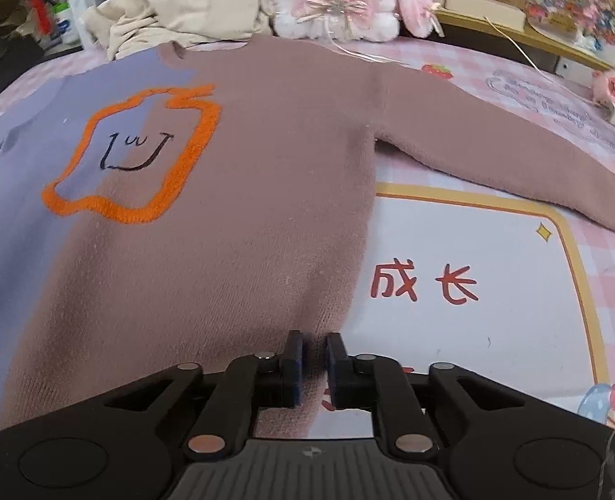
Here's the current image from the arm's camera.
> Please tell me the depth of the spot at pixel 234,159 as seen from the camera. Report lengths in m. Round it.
0.24 meters
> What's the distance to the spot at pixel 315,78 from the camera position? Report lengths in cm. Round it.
31 centimeters
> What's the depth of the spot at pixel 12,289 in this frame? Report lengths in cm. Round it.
18 centimeters
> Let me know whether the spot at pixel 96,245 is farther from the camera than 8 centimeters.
yes
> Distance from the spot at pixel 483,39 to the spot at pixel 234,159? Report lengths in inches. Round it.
17 inches
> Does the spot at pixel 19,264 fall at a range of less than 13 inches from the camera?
yes
